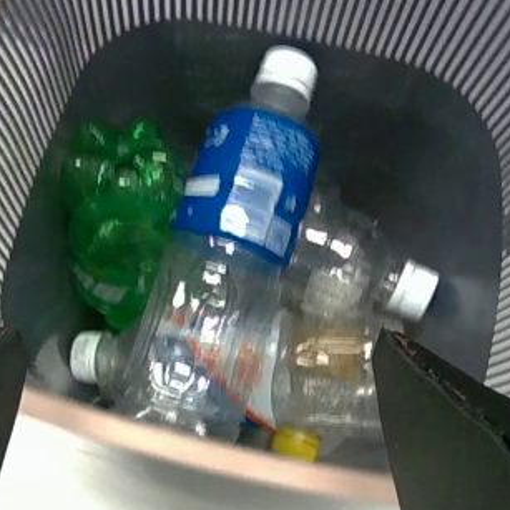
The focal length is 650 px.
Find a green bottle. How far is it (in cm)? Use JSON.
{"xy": [123, 180], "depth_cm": 32.6}
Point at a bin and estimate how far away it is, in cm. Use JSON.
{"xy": [479, 12], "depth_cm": 29.3}
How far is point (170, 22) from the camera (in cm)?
33.5
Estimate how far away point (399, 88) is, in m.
0.352
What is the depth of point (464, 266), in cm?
35.0
